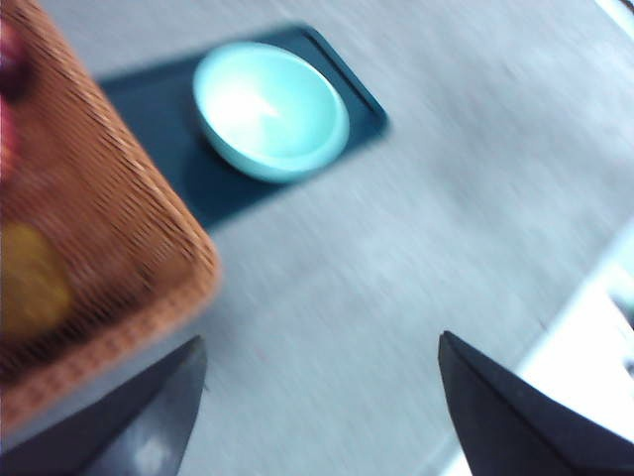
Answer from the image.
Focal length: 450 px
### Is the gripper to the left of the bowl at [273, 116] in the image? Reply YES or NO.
NO

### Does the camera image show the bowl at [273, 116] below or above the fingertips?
above

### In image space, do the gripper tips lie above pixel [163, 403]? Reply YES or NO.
YES

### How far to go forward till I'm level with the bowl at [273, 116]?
32.7 centimeters

